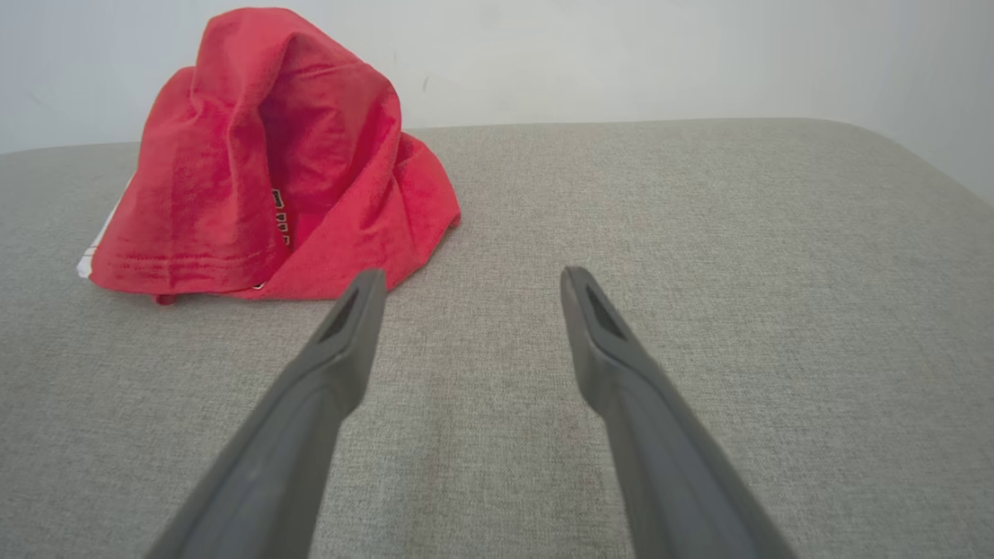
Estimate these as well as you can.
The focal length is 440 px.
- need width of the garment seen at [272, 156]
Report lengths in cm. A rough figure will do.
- 16 cm
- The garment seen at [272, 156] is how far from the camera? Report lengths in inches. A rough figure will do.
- 9 in
